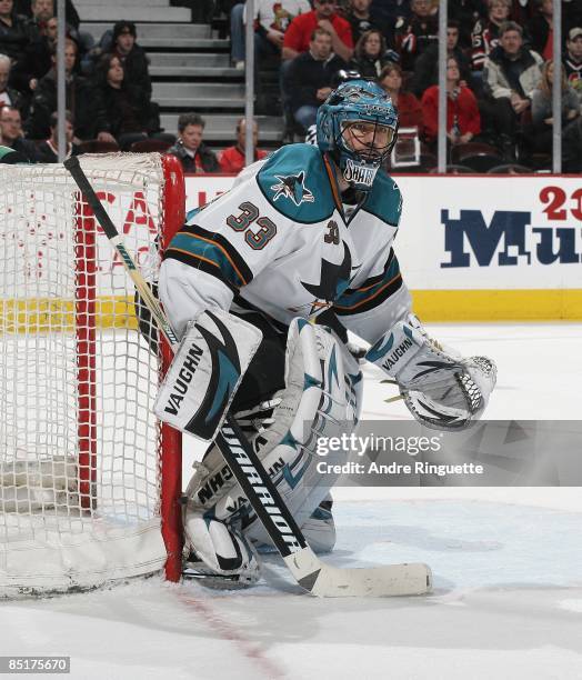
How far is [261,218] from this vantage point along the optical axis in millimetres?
4918

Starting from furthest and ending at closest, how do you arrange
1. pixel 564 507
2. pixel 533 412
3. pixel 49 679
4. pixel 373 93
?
pixel 533 412, pixel 564 507, pixel 373 93, pixel 49 679

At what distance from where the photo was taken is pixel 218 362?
466cm

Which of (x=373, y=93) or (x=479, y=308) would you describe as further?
(x=479, y=308)

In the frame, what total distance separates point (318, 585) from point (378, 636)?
0.46 m

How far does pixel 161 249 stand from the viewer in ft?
16.9

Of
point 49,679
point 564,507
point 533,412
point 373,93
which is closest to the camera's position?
point 49,679

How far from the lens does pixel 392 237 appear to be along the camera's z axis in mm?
5586

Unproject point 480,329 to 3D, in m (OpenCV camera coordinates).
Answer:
(0.95, -0.05, 13.47)

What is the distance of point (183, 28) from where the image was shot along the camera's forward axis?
1521 centimetres

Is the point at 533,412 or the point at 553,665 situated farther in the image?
the point at 533,412

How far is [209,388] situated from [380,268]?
1.13 meters

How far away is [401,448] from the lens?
793 cm

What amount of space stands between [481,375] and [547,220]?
870 cm

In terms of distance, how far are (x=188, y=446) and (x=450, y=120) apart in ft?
23.2

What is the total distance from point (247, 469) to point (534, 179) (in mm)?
9573

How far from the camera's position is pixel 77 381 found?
5723 millimetres

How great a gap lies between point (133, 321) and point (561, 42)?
939 cm

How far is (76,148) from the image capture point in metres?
13.7

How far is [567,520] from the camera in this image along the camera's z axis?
6.16 meters

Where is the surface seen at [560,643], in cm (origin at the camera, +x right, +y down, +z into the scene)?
(44, 49, 436)

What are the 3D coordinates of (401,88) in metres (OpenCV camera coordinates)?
(0.59, -1.35, 14.40)

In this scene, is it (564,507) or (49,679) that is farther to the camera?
(564,507)
